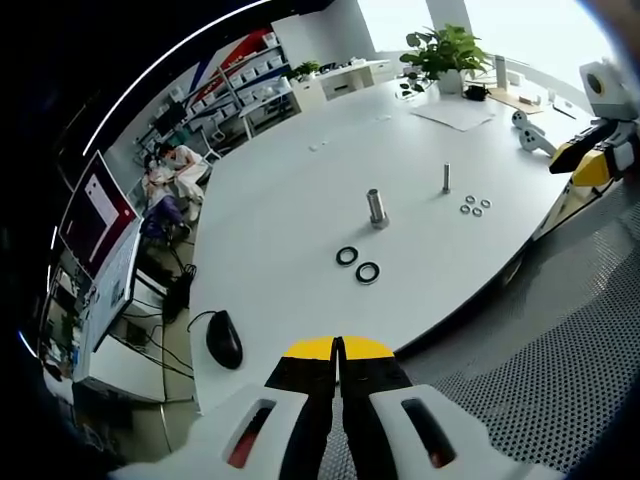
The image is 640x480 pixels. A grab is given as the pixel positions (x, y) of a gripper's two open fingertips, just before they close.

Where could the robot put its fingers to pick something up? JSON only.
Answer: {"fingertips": [[364, 211], [388, 206]]}

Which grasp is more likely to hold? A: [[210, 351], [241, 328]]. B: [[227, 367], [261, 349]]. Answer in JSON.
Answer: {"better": "A", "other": "finger_hits_object"}

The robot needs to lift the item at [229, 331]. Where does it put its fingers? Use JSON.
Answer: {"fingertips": [[217, 367], [247, 347]]}

